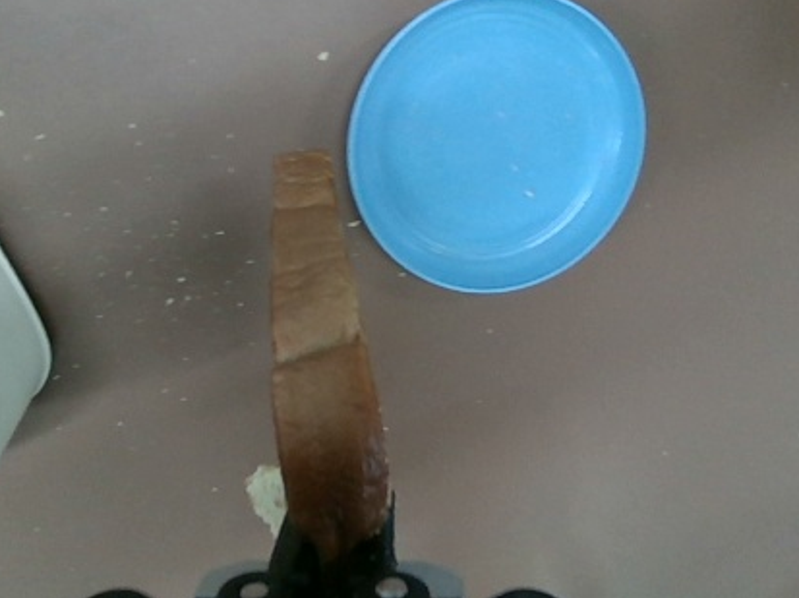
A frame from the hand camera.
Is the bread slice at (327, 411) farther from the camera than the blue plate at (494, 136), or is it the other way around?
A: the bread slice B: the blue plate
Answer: B
